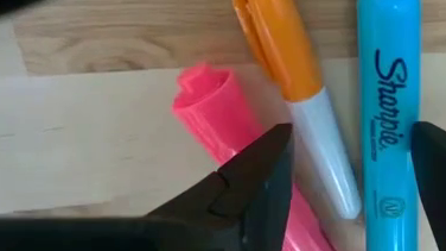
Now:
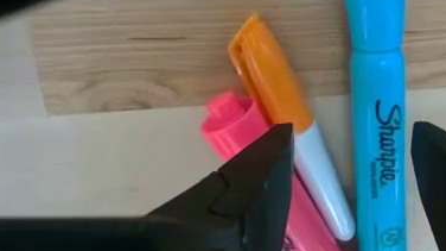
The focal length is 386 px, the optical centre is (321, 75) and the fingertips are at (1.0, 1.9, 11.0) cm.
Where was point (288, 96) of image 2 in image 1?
[294, 54]
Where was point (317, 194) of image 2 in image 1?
[323, 170]
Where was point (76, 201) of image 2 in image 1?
[63, 173]
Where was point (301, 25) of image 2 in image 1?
out of view
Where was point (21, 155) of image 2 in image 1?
[3, 119]
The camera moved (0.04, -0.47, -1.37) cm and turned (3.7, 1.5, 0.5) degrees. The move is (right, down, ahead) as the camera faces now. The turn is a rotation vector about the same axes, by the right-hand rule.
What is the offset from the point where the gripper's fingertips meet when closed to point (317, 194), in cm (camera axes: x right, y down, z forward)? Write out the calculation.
Same point in image 1: (323, 170)
Lens distortion: small
Corrected for the turn = (323, 170) rotated by (-3.7, -1.5, -0.5) degrees = (314, 197)
Disparity in x = 314 - 317 = -3 px, too small to triangulate
Depth: about 12.8 cm
Right of the camera = (x - centre x) * depth / focal length = (317 - 321) * 12.8 / 386 = -0.1 cm
Down from the camera = (y - centre y) * depth / focal length = (194 - 75) * 12.8 / 386 = 3.9 cm
From the fingertips = (right, down, depth) - fingertips = (-0.1, 3.9, 12.8) - (1.0, 1.9, 11.0) = (-1.1, 2.0, 1.8) cm
If I closed now, would that point be between the fingertips? no
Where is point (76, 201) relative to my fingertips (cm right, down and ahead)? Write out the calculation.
Same point in image 1: (63, 173)
Lens distortion: small
Corrected for the turn = (63, 173) rotated by (-3.7, -1.5, -0.5) degrees = (44, 204)
Disparity in x = 44 - 76 = -32 px
Pixels from centre = 44 - 321 = -277 px
Depth = (focal length * move right - pixels from centre * move ahead) / disparity = (386 * 0.04 - (-277) * (-1.37)) / (-32) = (15.44 - 379.49) / (-32) = -364.05 / (-32) = 11.4 cm
Right of the camera = (x - centre x) * depth / focal length = (76 - 321) * 11.4 / 386 = -7.2 cm
Down from the camera = (y - centre y) * depth / focal length = (201 - 75) * 11.4 / 386 = 3.7 cm
From the fingertips = (right, down, depth) - fingertips = (-7.2, 3.7, 11.4) - (1.0, 1.9, 11.0) = (-8.2, 1.8, 0.4) cm
If I closed now, would that point be between the fingertips? no
